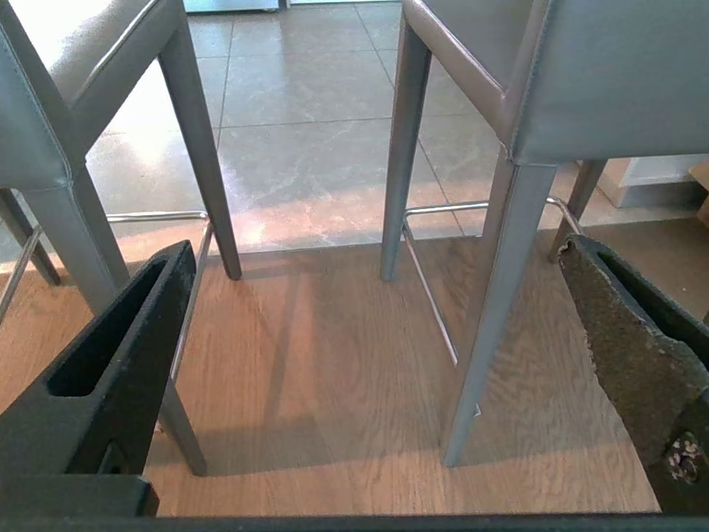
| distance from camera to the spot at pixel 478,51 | 45.3cm |
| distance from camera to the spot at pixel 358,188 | 122.9cm |
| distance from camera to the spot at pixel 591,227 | 113.3cm |
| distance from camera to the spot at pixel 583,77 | 33.7cm |
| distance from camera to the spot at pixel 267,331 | 90.4cm |
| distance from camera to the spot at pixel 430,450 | 74.6cm |
